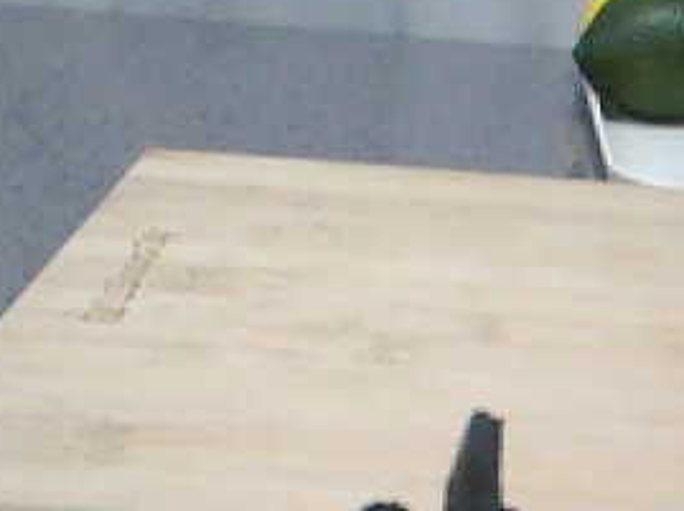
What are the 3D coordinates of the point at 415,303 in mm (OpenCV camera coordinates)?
(21, 14, 355)

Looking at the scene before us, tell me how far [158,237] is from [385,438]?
0.452 feet

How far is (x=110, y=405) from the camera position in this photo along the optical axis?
0.969 ft

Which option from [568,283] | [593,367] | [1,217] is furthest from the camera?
[1,217]

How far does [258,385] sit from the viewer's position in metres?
0.307

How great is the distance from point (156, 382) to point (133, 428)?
22 millimetres

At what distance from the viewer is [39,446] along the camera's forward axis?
0.278 metres

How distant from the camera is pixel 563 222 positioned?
425 millimetres

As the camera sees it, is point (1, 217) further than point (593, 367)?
Yes

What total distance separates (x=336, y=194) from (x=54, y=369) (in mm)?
154

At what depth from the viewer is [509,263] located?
389mm

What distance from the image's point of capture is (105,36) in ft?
2.419

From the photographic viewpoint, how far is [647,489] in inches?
10.51

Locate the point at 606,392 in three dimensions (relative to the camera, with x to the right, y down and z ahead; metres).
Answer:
(0.067, 0.035, 0.309)

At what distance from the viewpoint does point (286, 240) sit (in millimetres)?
398

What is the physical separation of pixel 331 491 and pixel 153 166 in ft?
0.737

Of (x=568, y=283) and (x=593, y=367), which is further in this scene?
(x=568, y=283)

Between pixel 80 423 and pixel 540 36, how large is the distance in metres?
0.551

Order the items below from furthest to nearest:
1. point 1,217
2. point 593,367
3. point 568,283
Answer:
point 1,217 → point 568,283 → point 593,367

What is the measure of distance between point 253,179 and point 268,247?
0.221 feet

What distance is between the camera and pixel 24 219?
17.94 inches

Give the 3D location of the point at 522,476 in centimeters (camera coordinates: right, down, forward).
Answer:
(4.0, 4.9, 27.1)
